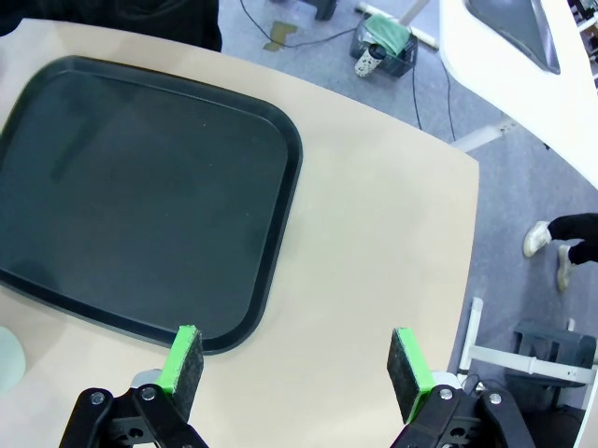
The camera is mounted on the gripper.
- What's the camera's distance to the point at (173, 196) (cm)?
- 32.0 cm
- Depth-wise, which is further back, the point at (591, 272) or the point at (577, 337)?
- the point at (591, 272)
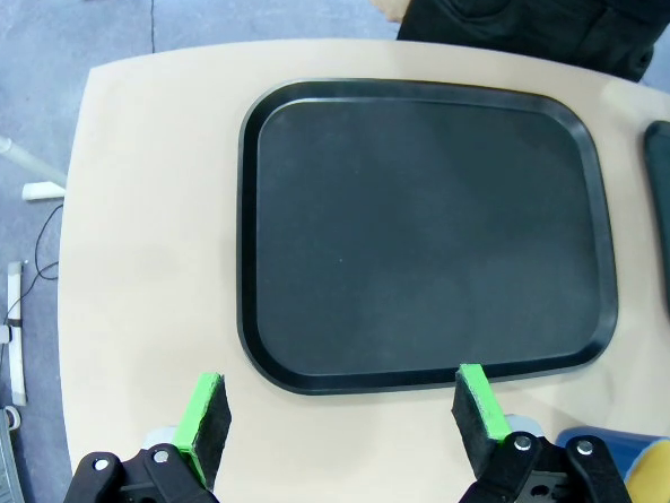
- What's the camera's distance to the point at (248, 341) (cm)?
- 30.4 cm
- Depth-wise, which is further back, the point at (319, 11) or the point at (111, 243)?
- the point at (319, 11)
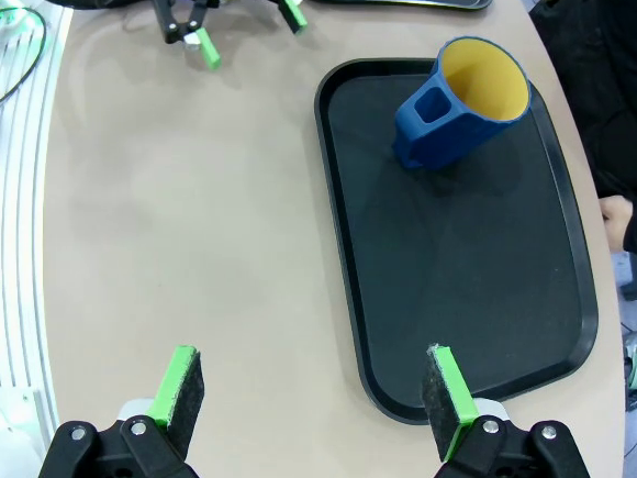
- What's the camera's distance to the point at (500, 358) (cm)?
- 33.6 cm
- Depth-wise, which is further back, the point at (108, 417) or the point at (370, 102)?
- the point at (370, 102)
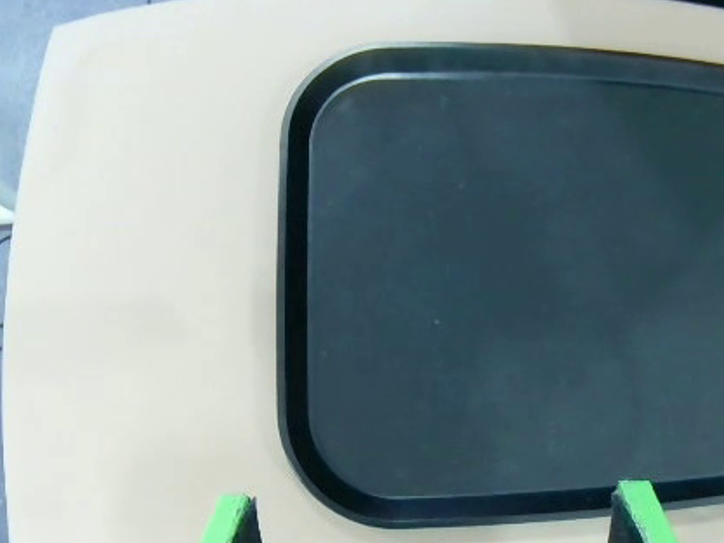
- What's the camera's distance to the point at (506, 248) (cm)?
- 33.5 cm
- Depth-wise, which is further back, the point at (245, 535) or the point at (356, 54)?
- the point at (356, 54)
